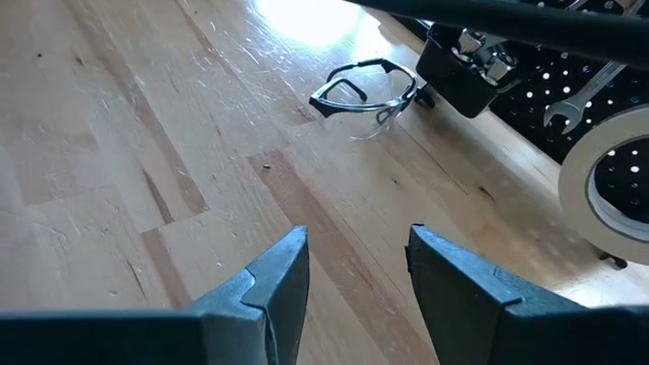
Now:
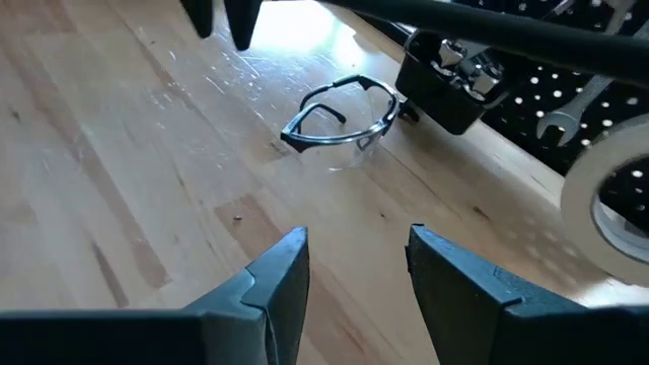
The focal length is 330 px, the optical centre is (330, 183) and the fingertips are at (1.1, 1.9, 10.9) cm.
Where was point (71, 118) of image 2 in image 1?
[126, 68]
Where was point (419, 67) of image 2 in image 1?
[440, 51]
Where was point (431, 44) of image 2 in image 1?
[451, 34]
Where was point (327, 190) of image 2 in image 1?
[347, 155]
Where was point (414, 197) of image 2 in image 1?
[425, 171]
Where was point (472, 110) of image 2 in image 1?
[485, 94]
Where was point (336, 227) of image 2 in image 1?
[353, 186]
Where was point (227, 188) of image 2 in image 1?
[258, 141]
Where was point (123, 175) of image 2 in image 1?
[169, 120]
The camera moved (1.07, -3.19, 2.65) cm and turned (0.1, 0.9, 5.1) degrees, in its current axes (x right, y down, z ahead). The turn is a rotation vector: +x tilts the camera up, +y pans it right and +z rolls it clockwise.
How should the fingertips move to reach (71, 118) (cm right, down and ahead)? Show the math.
Match in image 1: (126, 68)
Lens distortion: small
Corrected for the turn = (126, 68) rotated by (-0.1, -0.9, -5.1) degrees = (109, 86)
Shift in x = 109 - 71 = 38 px
Pixels from centre = 109 - 330 = -221 px
Depth = (focal length * move right - pixels from centre * move ahead) / shift = (330 * 1.07 - (-221) * 2.65) / 38 = (353.1 - (-585.65)) / 38 = 938.75 / 38 = 24.7 cm
Right of the camera ~ -19.7 cm
Down from the camera ~ -5.0 cm
From the fingertips = (right, down, depth) - fingertips = (-19.7, -5.0, 24.7) - (1.1, 1.9, 10.9) = (-20.8, -6.9, 13.8) cm
Between the fingers? no
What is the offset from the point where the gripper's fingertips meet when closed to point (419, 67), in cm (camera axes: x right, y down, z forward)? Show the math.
Match in image 1: (440, 51)
Lens distortion: small
Corrected for the turn = (440, 51) rotated by (-0.1, -0.9, -5.1) degrees = (422, 43)
Shift in y = 43 - 67 = -24 px
Pixels from centre = 43 - 183 = -140 px
Depth = (focal length * move down - pixels from centre * move ahead) / shift = (330 * (-3.19) - (-140) * 2.65) / (-24) = (-1052.7 - (-371)) / (-24) = -681.7 / (-24) = 28.4 cm
Right of the camera = (x - centre x) * depth / focal length = (419 - 330) * 28.4 / 330 = 7.7 cm
Down from the camera = (y - centre y) * depth / focal length = (67 - 183) * 28.4 / 330 = -10.0 cm
From the fingertips = (right, down, depth) - fingertips = (7.7, -10.0, 28.4) - (1.1, 1.9, 10.9) = (6.6, -11.9, 17.5) cm
Between the fingers? no
